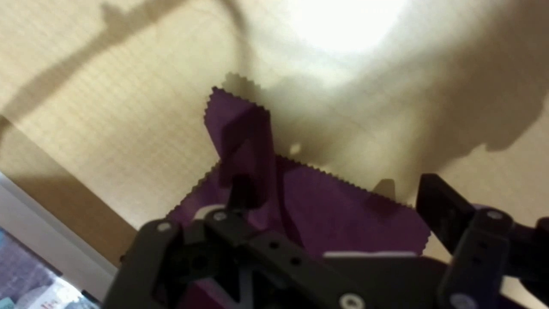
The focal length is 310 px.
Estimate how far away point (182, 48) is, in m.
0.155
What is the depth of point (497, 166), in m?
0.189
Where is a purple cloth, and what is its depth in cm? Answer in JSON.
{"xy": [334, 217], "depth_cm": 17.9}
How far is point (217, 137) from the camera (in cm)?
16.3
